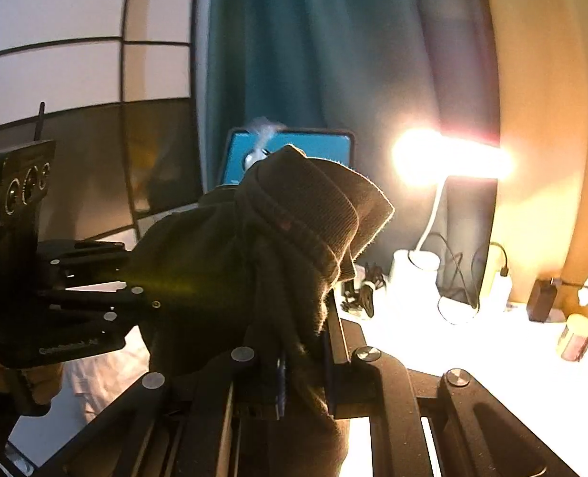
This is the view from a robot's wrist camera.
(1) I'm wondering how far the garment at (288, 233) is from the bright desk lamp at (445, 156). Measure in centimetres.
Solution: I get 31.5 centimetres.
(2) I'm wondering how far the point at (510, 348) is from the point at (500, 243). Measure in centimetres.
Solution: I get 17.9 centimetres.
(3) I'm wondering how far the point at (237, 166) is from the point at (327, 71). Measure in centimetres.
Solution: I get 24.0 centimetres.
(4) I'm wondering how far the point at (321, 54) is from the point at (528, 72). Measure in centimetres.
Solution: I get 35.1 centimetres.
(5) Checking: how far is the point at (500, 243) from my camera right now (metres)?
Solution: Close to 0.413 metres.
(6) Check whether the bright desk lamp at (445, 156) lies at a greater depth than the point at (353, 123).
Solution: Nope.
